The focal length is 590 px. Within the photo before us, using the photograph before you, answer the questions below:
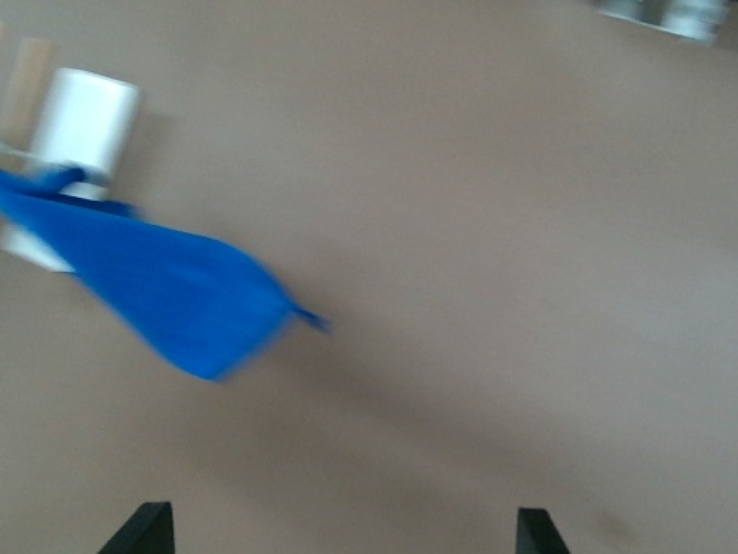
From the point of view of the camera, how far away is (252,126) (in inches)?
25.88

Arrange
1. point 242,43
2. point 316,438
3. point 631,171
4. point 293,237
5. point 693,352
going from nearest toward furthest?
point 693,352 → point 631,171 → point 316,438 → point 293,237 → point 242,43

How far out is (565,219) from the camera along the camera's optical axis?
527 millimetres

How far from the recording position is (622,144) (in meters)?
0.518

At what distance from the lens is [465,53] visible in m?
0.582

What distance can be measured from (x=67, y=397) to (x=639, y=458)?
0.627 meters

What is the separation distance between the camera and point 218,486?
610 millimetres

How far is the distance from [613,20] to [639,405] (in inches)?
13.74

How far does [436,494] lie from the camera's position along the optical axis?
531mm

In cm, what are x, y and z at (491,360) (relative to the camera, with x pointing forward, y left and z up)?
(53.2, -11.3, -7.7)

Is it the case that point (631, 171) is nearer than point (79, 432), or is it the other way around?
point (631, 171)

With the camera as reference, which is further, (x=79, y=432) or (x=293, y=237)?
(x=79, y=432)

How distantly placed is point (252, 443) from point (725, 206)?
496 mm

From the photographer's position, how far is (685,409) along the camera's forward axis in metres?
0.472

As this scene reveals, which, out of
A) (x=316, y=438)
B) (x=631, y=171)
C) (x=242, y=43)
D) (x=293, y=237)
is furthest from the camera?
(x=242, y=43)

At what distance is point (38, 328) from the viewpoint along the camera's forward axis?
0.727 metres

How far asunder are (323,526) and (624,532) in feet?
0.909

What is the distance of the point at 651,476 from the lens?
47.3cm

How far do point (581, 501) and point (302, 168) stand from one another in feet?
1.391

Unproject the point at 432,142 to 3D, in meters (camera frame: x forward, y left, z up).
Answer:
(0.582, -0.063, 0.132)

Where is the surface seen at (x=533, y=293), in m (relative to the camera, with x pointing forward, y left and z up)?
(0.527, -0.150, -0.015)

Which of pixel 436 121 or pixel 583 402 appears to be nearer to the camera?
pixel 583 402

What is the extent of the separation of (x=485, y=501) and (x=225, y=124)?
0.485m
